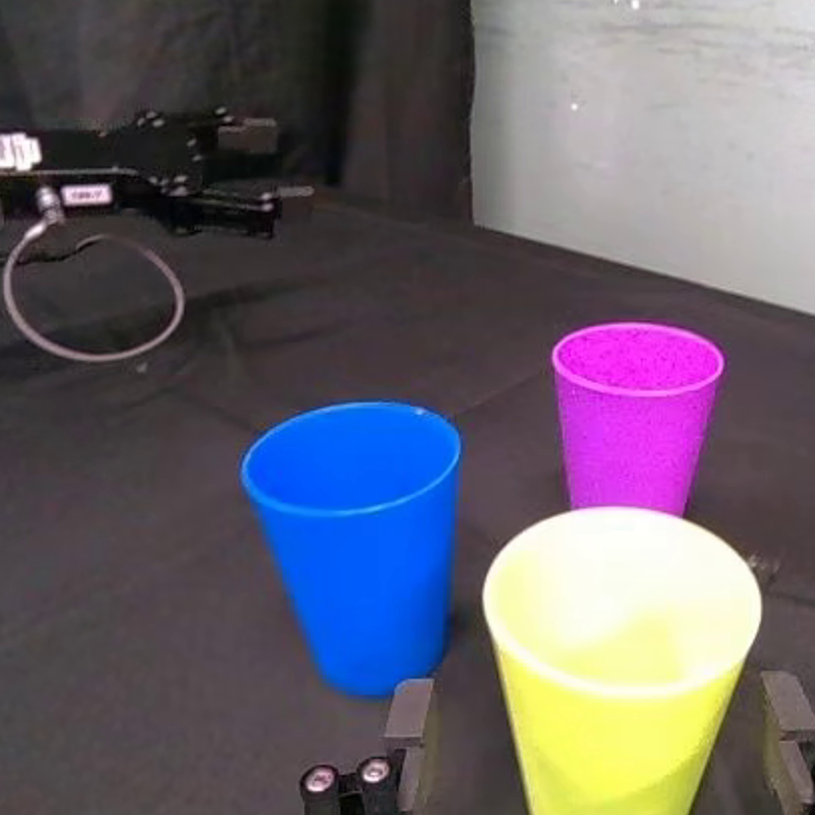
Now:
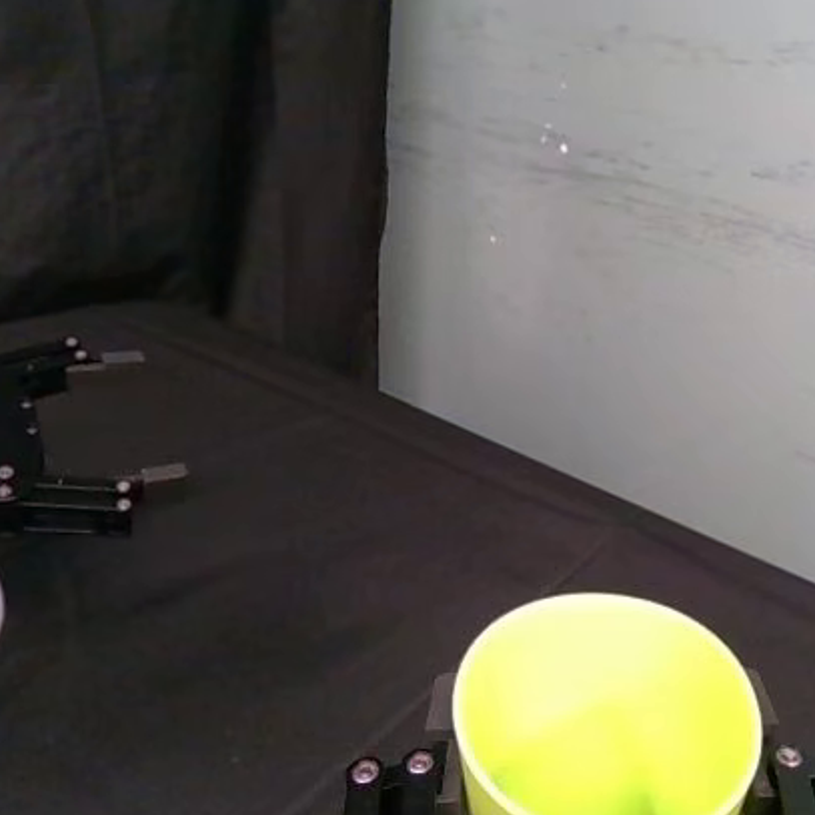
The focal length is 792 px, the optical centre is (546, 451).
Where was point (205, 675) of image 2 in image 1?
[333, 376]
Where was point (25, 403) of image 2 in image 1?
[191, 141]
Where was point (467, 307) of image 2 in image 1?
[553, 177]
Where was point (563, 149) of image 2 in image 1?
[635, 4]
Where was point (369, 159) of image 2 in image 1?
[457, 32]
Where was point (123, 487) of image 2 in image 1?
[266, 197]
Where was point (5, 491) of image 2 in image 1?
[181, 190]
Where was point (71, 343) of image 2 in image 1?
[220, 111]
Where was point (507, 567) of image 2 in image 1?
[582, 319]
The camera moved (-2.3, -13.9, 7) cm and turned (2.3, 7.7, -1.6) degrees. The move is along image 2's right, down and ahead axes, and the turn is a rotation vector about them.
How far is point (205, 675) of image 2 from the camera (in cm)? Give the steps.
In image 1: (333, 376)
Lens distortion: small
Corrected for the turn = (333, 376) rotated by (-2.3, -7.7, 1.6) degrees = (217, 398)
Disparity in y = 398 - 675 = -277 px
Pixels from centre = 398 - 451 = -53 px
Depth = (focal length * move down - pixels from centre * move ahead) / disparity = (792 * (-13.9) - (-53) * 7) / (-277) = (-11008.8 - (-371)) / (-277) = -10637.8 / (-277) = 38.4 cm
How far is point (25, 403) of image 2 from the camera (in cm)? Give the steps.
In image 1: (191, 141)
Lens distortion: small
Corrected for the turn = (191, 141) rotated by (-2.3, -7.7, 1.6) degrees = (70, 144)
Disparity in y = 144 - 403 = -259 px
Pixels from centre = 144 - 451 = -307 px
Depth = (focal length * move down - pixels from centre * move ahead) / disparity = (792 * (-13.9) - (-307) * 7) / (-259) = (-11008.8 - (-2149)) / (-259) = -8859.8 / (-259) = 34.2 cm
